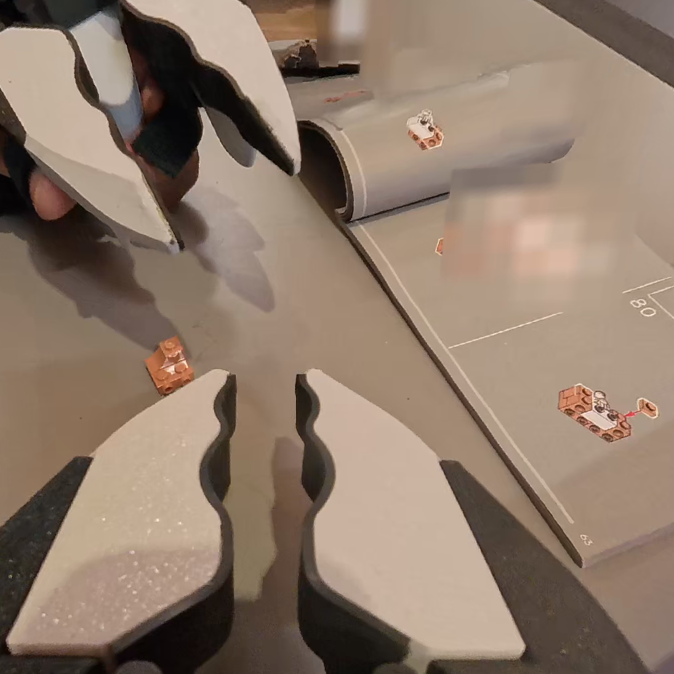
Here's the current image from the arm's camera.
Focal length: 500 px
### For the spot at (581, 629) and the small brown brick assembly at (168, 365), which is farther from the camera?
Farther: the small brown brick assembly at (168, 365)

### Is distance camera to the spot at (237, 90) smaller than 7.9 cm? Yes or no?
no

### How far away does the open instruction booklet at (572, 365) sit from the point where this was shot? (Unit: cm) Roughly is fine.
I'd say 22 cm.

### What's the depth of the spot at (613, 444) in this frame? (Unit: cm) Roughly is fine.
Depth: 20 cm.

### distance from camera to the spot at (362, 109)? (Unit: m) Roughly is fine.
Maybe 0.27 m.

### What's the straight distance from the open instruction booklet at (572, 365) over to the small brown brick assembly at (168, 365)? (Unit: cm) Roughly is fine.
Just about 17 cm.

